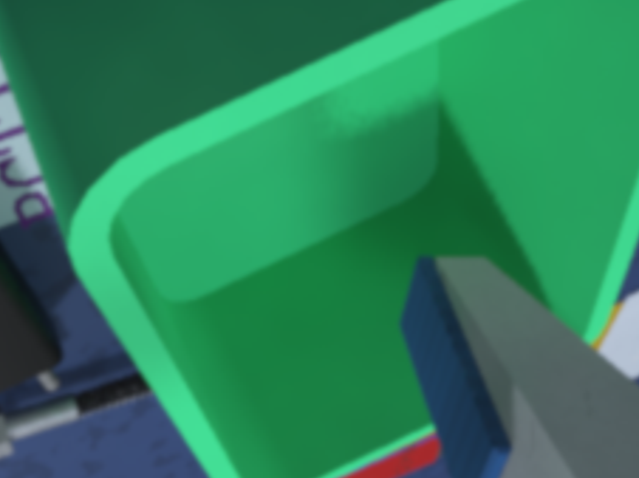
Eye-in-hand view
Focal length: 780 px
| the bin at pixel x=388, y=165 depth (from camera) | 206mm |
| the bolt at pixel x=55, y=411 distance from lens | 208mm |
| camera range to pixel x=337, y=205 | 208mm |
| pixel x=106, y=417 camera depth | 239mm |
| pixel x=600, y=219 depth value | 156mm |
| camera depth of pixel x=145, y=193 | 170mm |
